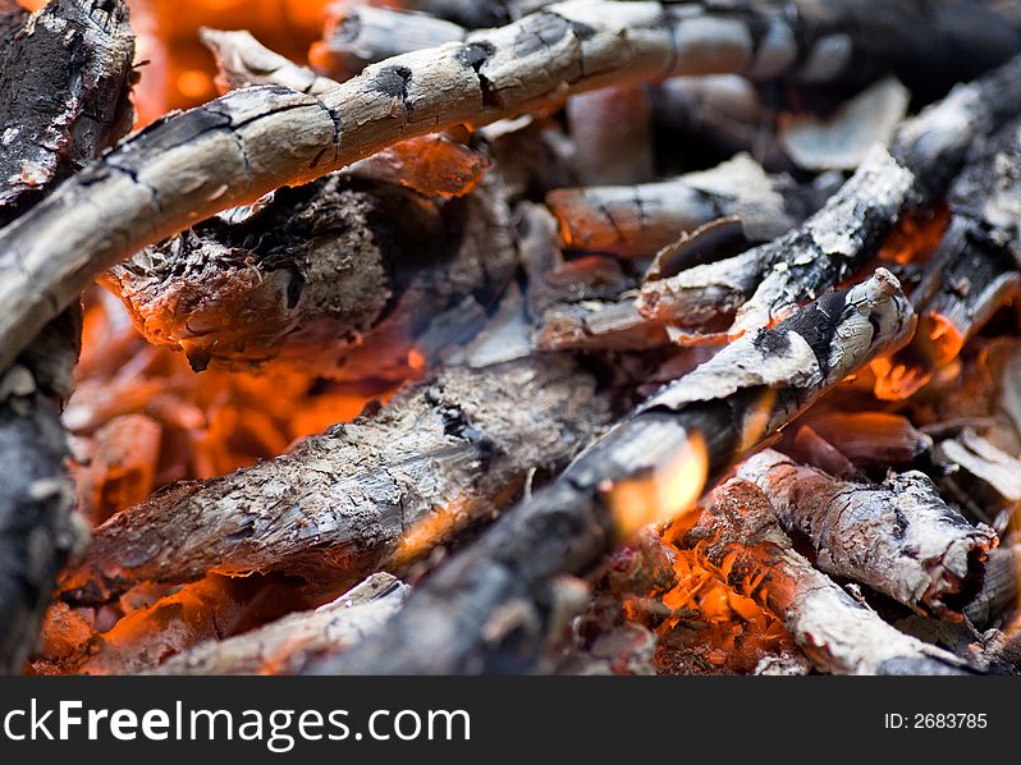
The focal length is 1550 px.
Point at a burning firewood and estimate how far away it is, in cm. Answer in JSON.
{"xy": [627, 485], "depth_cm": 53.4}
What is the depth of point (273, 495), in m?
0.604
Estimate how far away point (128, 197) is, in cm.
53.3
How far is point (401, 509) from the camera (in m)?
0.627
